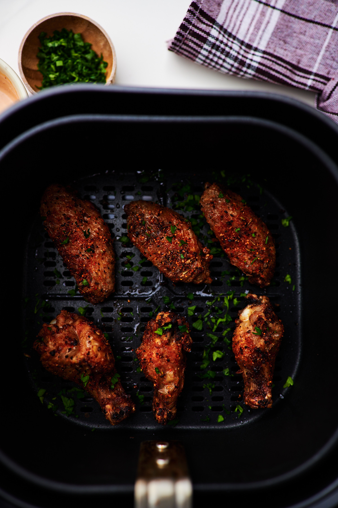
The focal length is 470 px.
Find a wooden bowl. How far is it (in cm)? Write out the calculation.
Position in the image: (59, 24)
Edges: (19, 55), (109, 36)
Span in the image = √((109 − 19)² + (55 − 36)²) = 92 px
Real span ≈ 7.2 cm
Distance from the camera = focal length × real span / span in the image = 470 × 7.2 / 92 = 36.8 cm
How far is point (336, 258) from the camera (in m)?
0.352
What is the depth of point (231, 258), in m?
0.383
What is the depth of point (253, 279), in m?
0.387
